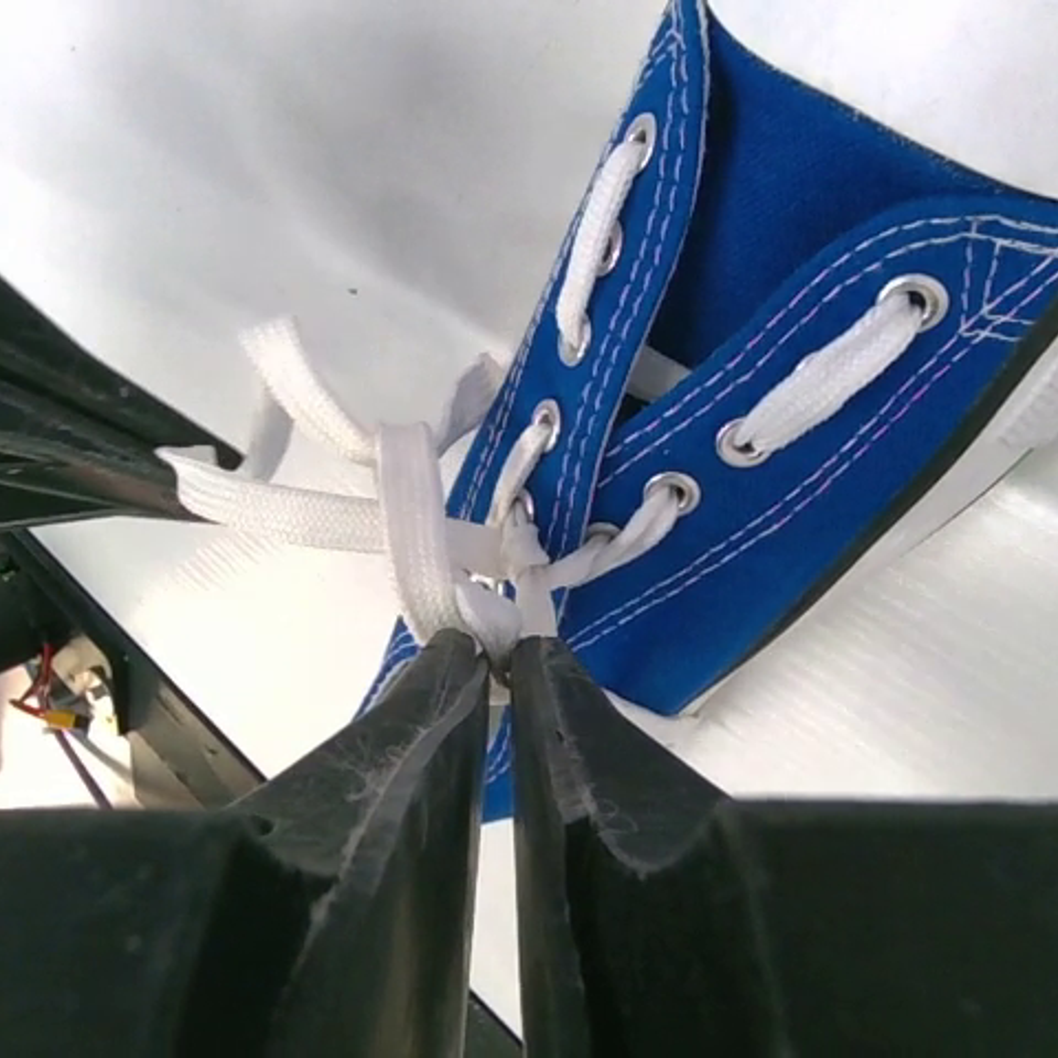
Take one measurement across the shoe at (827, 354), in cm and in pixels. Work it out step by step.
Actual size: about 9.4 cm
Opposite edges: (629, 101), (952, 514)
Apparent size = sqrt((952 - 629)^2 + (514 - 101)^2) = 524 px
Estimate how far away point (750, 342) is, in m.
0.151
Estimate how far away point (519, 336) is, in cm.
24.3
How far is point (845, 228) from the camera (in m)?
0.141
